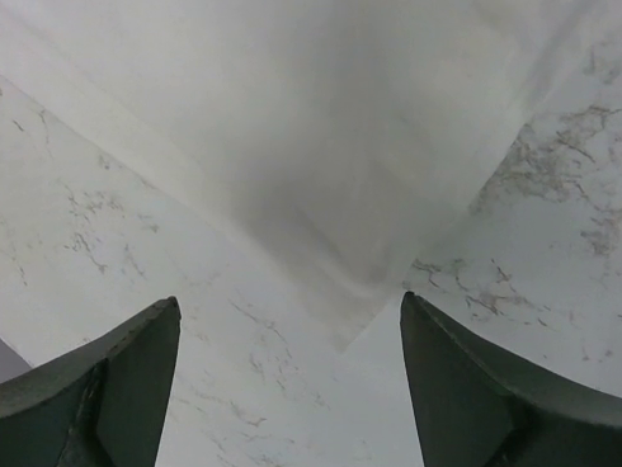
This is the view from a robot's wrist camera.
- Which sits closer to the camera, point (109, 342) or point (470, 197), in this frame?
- point (109, 342)
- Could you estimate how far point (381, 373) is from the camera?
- about 19.0 cm
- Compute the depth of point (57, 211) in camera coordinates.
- about 24.4 cm
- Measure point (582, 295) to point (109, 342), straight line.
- about 12.4 cm
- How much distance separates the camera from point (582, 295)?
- about 14.0 cm
